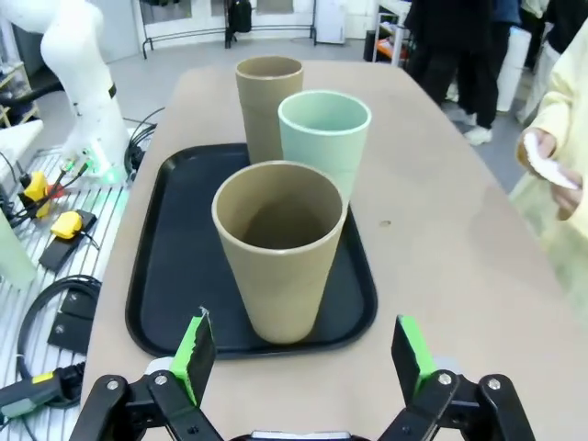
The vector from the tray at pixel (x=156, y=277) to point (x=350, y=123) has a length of 26.7 cm.
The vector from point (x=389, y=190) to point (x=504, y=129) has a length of 259.4 cm.
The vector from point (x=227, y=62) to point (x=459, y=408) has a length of 335.2 cm.
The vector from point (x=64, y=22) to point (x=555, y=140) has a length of 88.4 cm.
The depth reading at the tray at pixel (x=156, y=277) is 35.2 cm.
